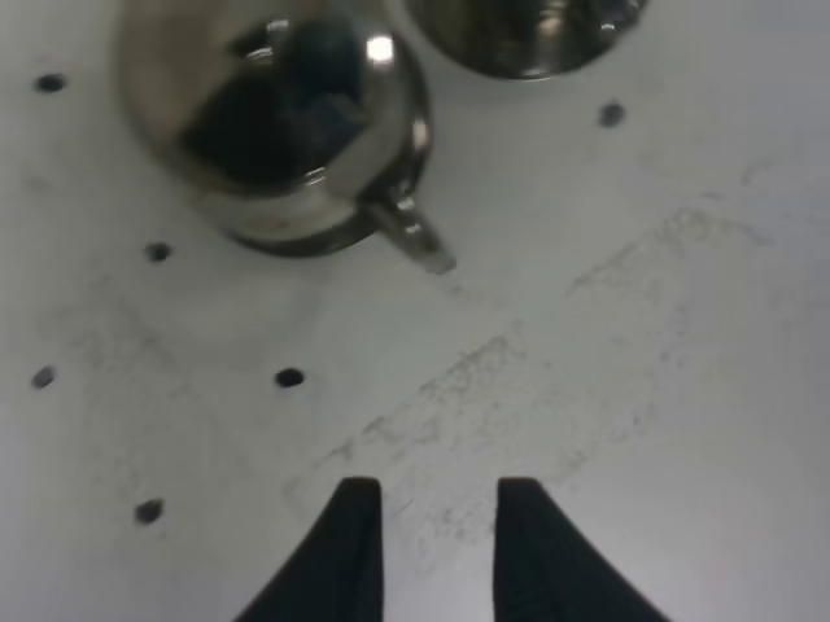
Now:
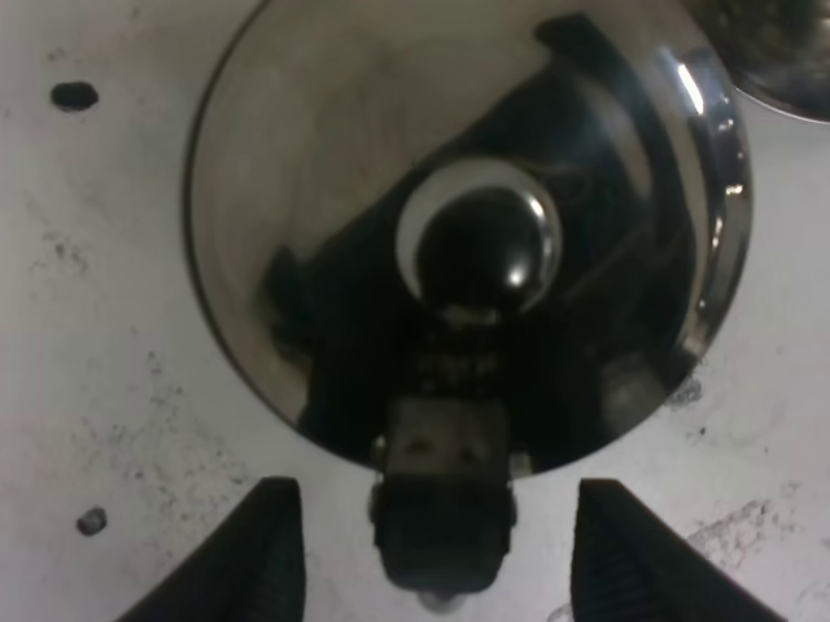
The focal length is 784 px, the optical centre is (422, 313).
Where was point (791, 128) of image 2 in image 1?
[488, 102]
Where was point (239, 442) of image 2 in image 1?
[148, 313]
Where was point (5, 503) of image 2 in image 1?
out of view
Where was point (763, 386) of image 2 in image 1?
[485, 261]
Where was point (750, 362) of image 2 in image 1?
[476, 246]
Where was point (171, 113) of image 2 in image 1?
[106, 103]
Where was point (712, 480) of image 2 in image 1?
[458, 323]
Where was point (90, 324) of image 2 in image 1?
[49, 238]
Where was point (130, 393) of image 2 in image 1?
[75, 283]
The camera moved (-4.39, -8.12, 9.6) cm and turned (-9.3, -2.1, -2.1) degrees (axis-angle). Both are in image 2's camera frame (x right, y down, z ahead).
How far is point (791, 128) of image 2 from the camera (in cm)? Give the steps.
In image 1: (488, 102)
Lens distortion: small
With the camera's turn undone = (488, 102) rotated by (9.3, 2.1, 2.1) degrees = (533, -40)
Parallax in x = 533 − 791 = -258 px
Pixels from centre = 533 − 422 = 111 px
Depth = (focal length × move right − pixels from centre × move ahead) / parallax = (784 × (-4.39) − 111 × 9.6) / (-258) = (-3441.76 − 1065.6) / (-258) = -4507.36 / (-258) = 17.5 cm
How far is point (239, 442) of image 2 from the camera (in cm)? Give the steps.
In image 1: (148, 313)
Lens distortion: small
With the camera's turn undone = (148, 313) rotated by (9.3, 2.1, 2.1) degrees = (179, 176)
Parallax in y = 176 − 442 = -266 px
Pixels from centre = 176 − 313 = -137 px
Depth = (focal length × move down − pixels from centre × move ahead) / parallax = (784 × (-8.12) − (-137) × 9.6) / (-266) = (-6366.08 − (-1315.2)) / (-266) = -5050.88 / (-266) = 19.0 cm
